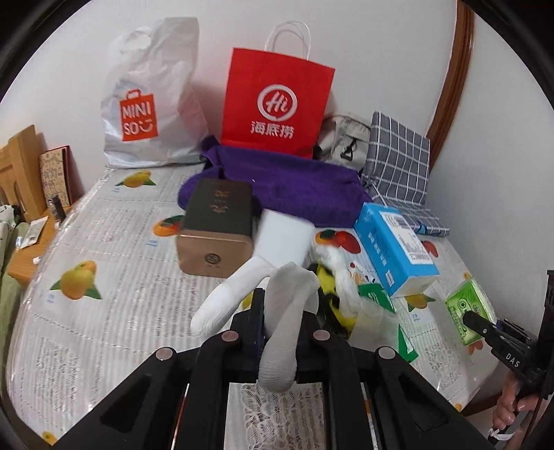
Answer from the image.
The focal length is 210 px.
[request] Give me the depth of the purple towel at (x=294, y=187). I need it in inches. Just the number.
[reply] 17.0
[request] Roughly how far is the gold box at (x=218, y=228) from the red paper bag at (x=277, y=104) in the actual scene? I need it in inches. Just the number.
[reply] 13.5
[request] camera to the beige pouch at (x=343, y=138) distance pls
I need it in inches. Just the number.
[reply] 19.0
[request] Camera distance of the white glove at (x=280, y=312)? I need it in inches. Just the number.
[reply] 3.8
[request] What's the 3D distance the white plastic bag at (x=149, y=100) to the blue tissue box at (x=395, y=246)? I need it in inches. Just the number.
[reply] 18.6
